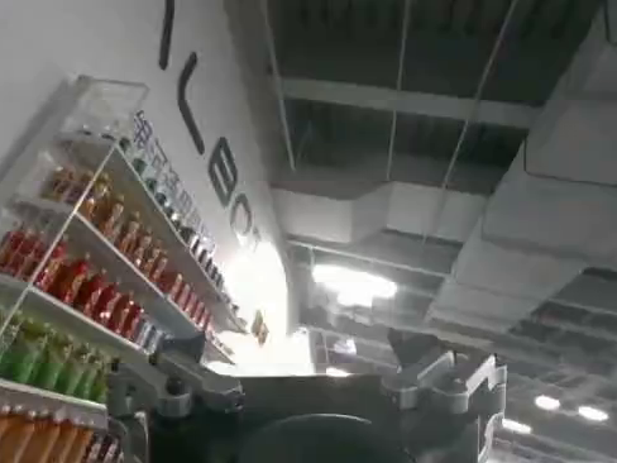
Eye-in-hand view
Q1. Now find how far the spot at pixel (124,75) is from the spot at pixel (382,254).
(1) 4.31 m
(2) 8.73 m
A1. (1)

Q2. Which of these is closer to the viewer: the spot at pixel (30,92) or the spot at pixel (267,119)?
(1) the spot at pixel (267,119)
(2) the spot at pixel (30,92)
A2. (2)

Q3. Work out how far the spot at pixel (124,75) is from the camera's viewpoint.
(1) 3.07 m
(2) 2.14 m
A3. (2)

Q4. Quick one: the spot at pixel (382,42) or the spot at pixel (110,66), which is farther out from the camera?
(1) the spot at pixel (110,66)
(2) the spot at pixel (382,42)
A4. (2)

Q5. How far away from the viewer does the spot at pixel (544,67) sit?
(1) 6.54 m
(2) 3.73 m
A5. (2)

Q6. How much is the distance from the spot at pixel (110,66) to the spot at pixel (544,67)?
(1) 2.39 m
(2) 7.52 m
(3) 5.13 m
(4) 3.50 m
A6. (4)

